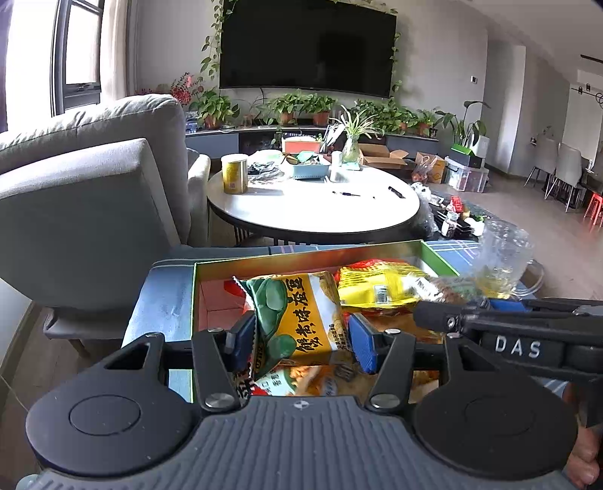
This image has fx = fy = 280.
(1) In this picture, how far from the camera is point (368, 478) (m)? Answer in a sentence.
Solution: The distance from the camera to point (368, 478) is 0.04 m.
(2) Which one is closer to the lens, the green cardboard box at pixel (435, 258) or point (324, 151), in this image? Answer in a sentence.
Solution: Between the green cardboard box at pixel (435, 258) and point (324, 151), the one more in the foreground is the green cardboard box at pixel (435, 258).
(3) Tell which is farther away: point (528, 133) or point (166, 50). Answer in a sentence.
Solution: For point (528, 133) versus point (166, 50), the deeper object is point (528, 133).
